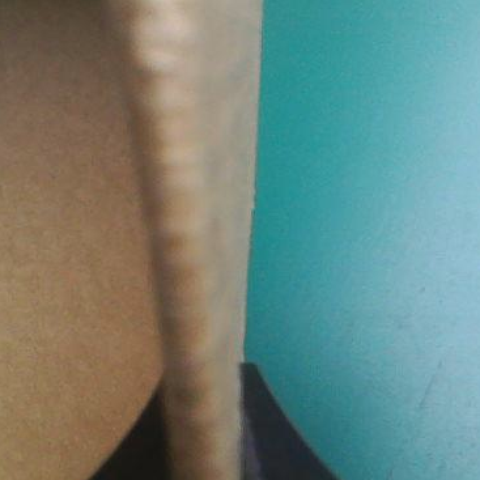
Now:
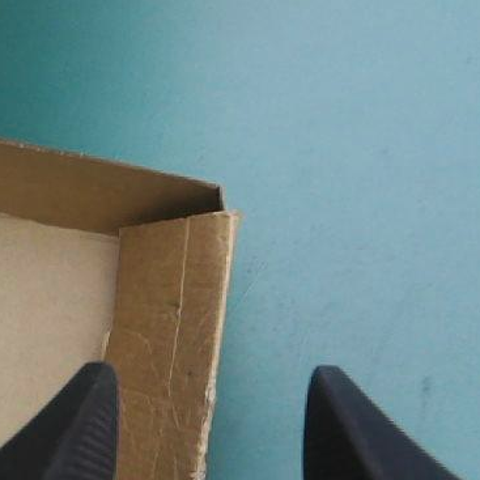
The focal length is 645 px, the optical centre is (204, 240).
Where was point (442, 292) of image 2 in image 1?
out of view
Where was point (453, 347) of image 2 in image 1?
out of view
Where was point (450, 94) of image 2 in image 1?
out of view
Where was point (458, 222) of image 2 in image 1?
out of view
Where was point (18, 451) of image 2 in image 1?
on the gripper
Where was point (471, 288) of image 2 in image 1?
out of view
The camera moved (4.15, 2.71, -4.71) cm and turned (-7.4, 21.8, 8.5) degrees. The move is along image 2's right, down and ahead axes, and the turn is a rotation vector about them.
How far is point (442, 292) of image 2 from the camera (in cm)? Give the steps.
Match in image 1: out of view, so can't triangulate
Estimated depth ≈ 38.0 cm
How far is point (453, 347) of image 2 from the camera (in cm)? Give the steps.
Match in image 1: out of view, so can't triangulate
Estimated depth ≈ 37.2 cm
